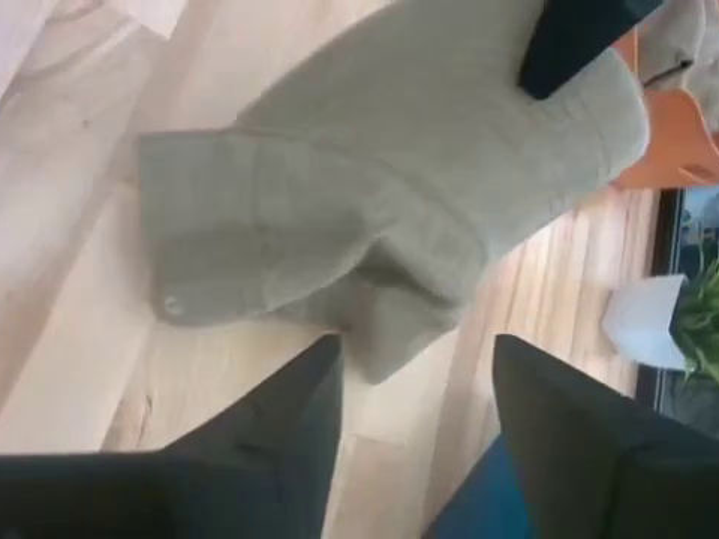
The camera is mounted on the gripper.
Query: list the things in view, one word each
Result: cloth, plant, pot, wood, gripper
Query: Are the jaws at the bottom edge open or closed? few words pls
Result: Open, with a gap between
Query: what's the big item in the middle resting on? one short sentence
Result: The grey-green cloth is on a light wooden surface.
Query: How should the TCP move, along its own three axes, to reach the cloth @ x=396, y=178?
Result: 0.3 cm to the left; 2.6 cm up; 8.4 cm forward
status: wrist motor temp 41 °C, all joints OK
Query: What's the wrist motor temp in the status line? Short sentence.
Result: The wrist motor temp is 41 °C.
